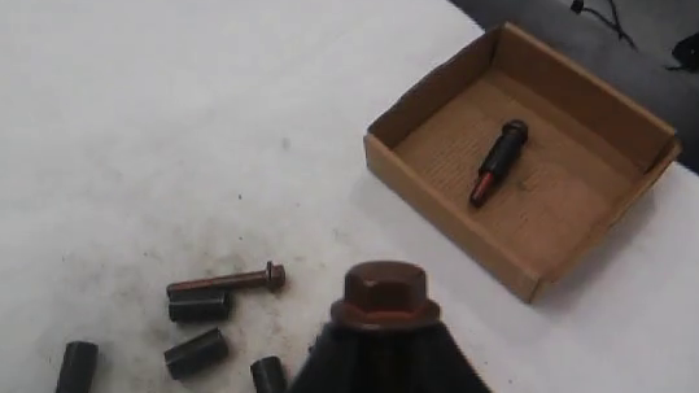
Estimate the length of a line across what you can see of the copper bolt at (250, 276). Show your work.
True size ≈ 6.2 cm
Edge pixels: (189, 280), (285, 274)
Apparent size = √((285 − 189)² + (280 − 274)²) = 96 px
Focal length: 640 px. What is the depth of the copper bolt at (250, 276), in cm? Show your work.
Distance from the camera = focal length × true size / apparent size = 640 × 6.2 / 96 = 41.3 cm
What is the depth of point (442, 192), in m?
0.46
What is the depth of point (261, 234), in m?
0.44
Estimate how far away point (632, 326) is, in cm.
40.9
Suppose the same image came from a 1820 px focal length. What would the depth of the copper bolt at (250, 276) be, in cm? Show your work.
Distance from the camera = focal length × true size / apparent size = 1820 × 6.2 / 96 = 117.5 cm
